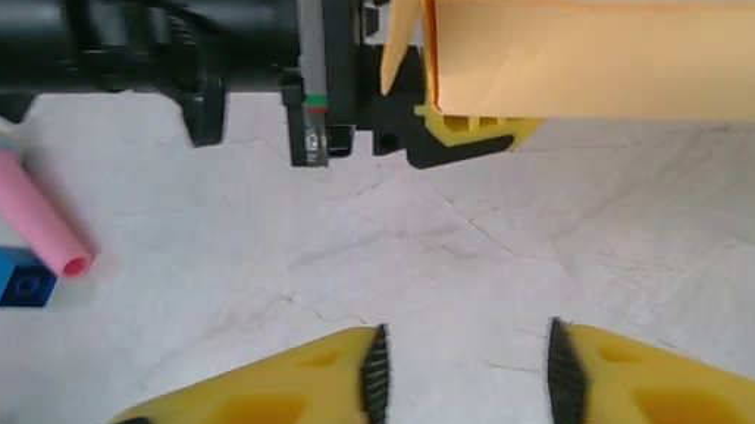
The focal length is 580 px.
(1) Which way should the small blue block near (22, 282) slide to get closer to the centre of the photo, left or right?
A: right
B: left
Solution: A
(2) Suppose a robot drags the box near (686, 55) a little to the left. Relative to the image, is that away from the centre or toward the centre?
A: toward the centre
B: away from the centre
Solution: A
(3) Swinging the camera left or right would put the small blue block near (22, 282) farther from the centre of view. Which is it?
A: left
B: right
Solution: B
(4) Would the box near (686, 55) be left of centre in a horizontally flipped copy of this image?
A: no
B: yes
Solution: B
